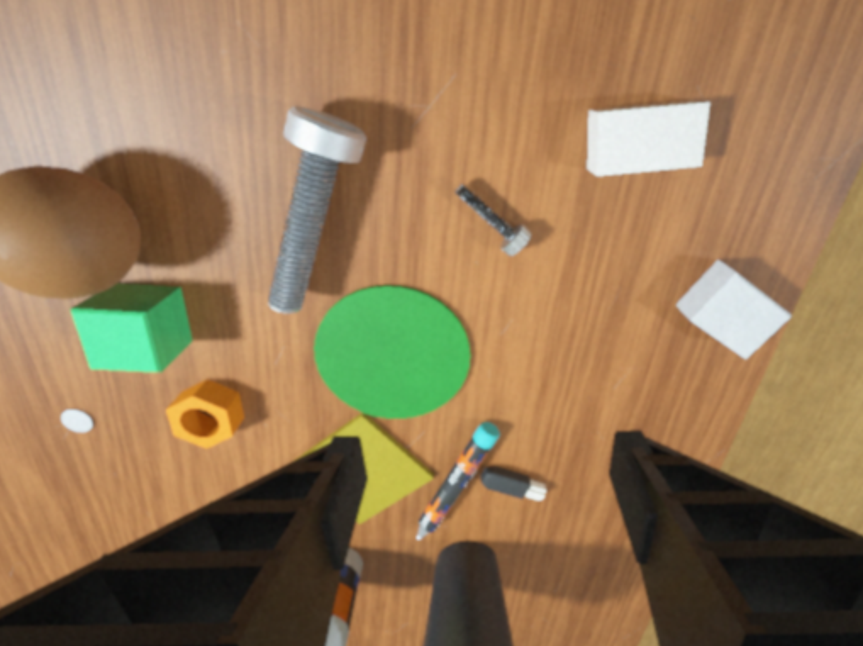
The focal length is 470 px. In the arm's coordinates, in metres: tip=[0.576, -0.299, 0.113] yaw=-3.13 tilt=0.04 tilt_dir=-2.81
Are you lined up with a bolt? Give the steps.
Bolt: pixel (495, 221)
Going straight down, the gripper lands at: (469, 215)
Gap right in the picture: about 0.015 m
Gap up in the picture: about 0.000 m
Picture right, in the arm's axes = (cos(yaw), sin(yaw)) = (cos(-3.13), sin(-3.13)) = (-1.000, -0.012)
Picture up, in the arm's axes = (-sin(yaw), cos(yaw)) = (0.012, -1.000)
Move = gap right * picture right + gap up * picture up = 0.015 * (-1.000, -0.012) + 0.000 * (0.012, -1.000) = (-0.015, 0.000) m
Target = tip + move = (0.576, -0.299) + (-0.015, 0.000) = (0.561, -0.299) m
Length of the move = sqrt((-0.015)^2 + 0.000^2) = 0.015 m
Lined up (within 0.02 m)? 0.015 < 0.02, so yes
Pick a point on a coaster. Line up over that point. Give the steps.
Coaster: pixel (392, 351)
Going straight down, the gripper lands at: (469, 215)
Gap right in the picture: about -0.055 m
Gap up in the picture: about -0.089 m
Picture right, in the arm's axes = (cos(yaw), sin(yaw)) = (cos(-3.13), sin(-3.13)) = (-1.000, -0.012)
Picture up, in the arm's axes = (-sin(yaw), cos(yaw)) = (0.012, -1.000)
Move = gap right * picture right + gap up * picture up = -0.055 * (-1.000, -0.012) + (-0.089) * (0.012, -1.000) = (0.054, 0.090) m
Target = tip + move = (0.576, -0.299) + (0.054, 0.090) = (0.630, -0.209) m
Length of the move = sqrt(0.054^2 + 0.090^2) = 0.105 m
Lined up before the move (within 0.02 m)? 0.105 >= 0.02, so no
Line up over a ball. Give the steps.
Ball: pixel (51, 233)
Going straight down, the gripper lands at: (469, 215)
Gap right in the picture: about -0.192 m
Gap up in the picture: about 0.013 m, ignoring height (the point only appears below the landing spot because of the viewpoint)
Picture right, in the arm's axes = (cos(yaw), sin(yaw)) = (cos(-3.13), sin(-3.13)) = (-1.000, -0.012)
Picture up, in the arm's axes = (-sin(yaw), cos(yaw)) = (0.012, -1.000)
Move = gap right * picture right + gap up * picture up = -0.192 * (-1.000, -0.012) + 0.013 * (0.012, -1.000) = (0.192, -0.011) m
Target = tip + move = (0.576, -0.299) + (0.192, -0.011) = (0.768, -0.310) m
Length of the move = sqrt(0.192^2 + (-0.011)^2) = 0.192 m
Lined up before the move (within 0.02 m)? 0.192 >= 0.02, so no
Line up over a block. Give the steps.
Block: pixel (646, 138)
Going straight down, the gripper lands at: (469, 215)
Gap right in the picture: about 0.094 m
Gap up in the picture: about 0.044 m
Picture right, in the arm's axes = (cos(yaw), sin(yaw)) = (cos(-3.13), sin(-3.13)) = (-1.000, -0.012)
Picture up, in the arm's axes = (-sin(yaw), cos(yaw)) = (0.012, -1.000)
Move = gap right * picture right + gap up * picture up = 0.094 * (-1.000, -0.012) + 0.044 * (0.012, -1.000) = (-0.093, -0.045) m
Target = tip + move = (0.576, -0.299) + (-0.093, -0.045) = (0.483, -0.344) m
Length of the move = sqrt((-0.093)^2 + (-0.045)^2) = 0.103 m
Lined up before the move (within 0.02 m)? 0.103 >= 0.02, so no
